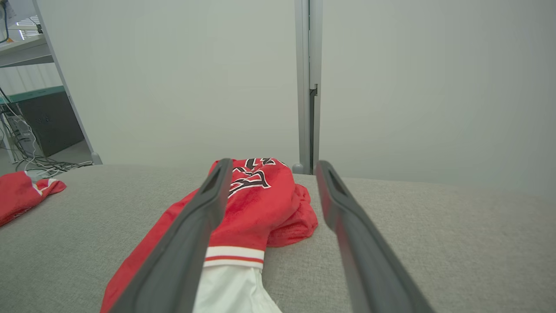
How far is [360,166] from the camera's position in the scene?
662mm

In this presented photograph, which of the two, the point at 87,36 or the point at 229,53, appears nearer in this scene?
the point at 229,53

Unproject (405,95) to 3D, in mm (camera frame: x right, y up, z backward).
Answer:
(340, 152, -548)

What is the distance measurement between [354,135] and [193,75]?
1.759 feet

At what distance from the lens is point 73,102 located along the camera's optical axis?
87.3 cm

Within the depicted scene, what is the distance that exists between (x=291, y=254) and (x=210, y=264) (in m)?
0.098

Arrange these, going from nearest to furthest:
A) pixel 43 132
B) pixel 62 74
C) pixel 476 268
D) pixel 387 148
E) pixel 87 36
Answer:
pixel 476 268 < pixel 387 148 < pixel 87 36 < pixel 62 74 < pixel 43 132

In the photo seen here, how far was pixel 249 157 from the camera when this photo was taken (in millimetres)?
752

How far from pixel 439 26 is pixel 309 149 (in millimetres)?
448

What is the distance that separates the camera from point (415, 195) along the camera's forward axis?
0.338 meters

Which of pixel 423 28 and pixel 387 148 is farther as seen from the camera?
pixel 387 148

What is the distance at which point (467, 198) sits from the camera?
324mm

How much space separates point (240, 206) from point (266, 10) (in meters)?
0.544

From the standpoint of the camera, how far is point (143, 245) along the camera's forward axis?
0.659ft

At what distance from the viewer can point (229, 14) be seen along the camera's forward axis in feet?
1.900

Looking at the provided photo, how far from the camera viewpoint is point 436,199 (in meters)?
0.324

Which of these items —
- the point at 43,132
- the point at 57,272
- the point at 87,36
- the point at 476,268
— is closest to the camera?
the point at 476,268

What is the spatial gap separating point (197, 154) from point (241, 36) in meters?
0.445

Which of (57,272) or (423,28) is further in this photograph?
(423,28)

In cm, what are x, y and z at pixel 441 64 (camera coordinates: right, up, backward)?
(40.3, 21.6, -50.0)

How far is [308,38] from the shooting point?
56.1cm

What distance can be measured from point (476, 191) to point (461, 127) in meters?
0.288

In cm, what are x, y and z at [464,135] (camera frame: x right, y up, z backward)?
(50.3, 4.9, -54.7)
